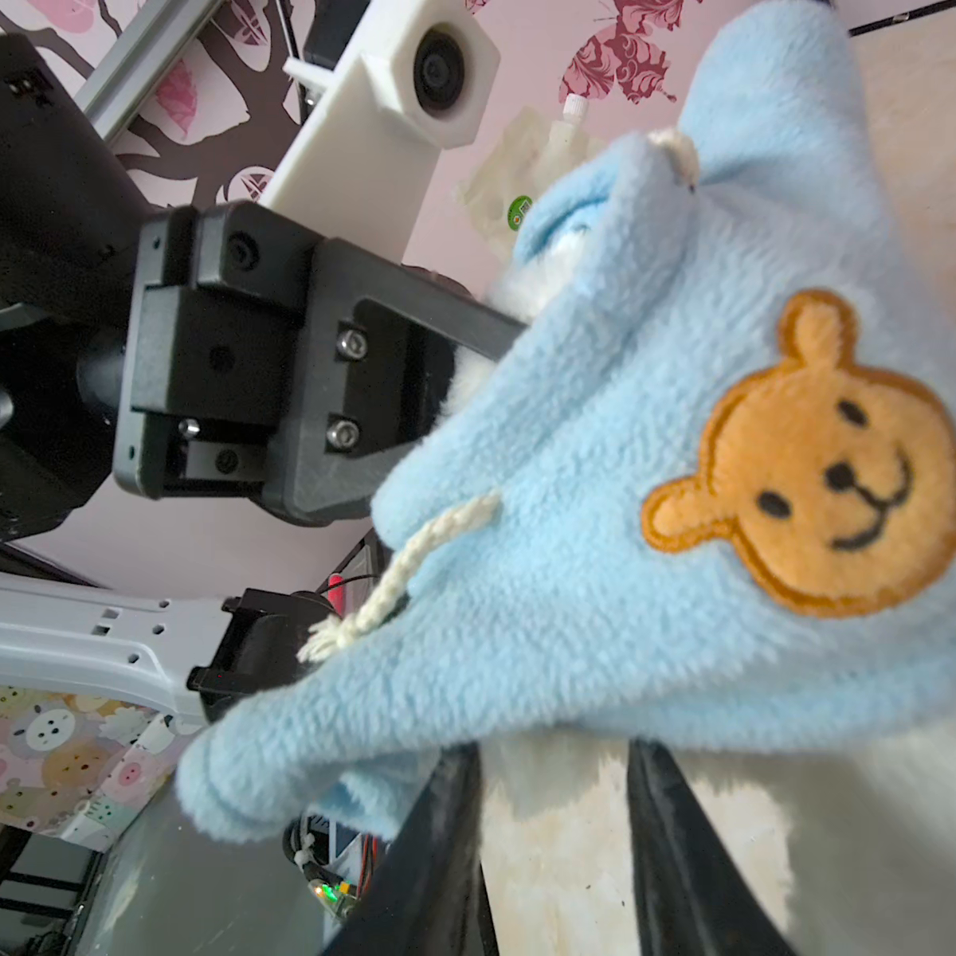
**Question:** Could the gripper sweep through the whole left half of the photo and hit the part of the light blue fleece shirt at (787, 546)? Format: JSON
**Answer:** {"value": "no"}

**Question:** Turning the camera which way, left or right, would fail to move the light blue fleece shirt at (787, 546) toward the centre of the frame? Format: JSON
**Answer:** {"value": "left"}

